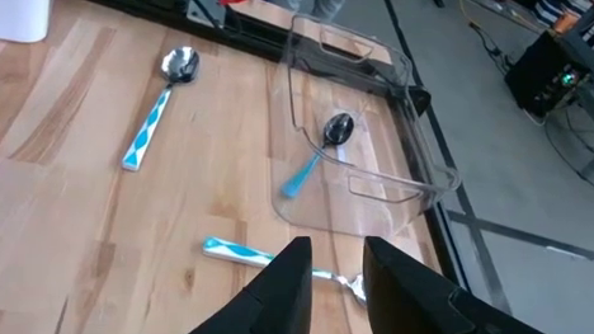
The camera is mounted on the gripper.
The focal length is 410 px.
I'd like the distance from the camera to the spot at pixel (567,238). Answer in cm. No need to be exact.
224 cm
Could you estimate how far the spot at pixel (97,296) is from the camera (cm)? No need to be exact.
30 cm
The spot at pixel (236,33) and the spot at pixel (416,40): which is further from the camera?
the spot at pixel (416,40)
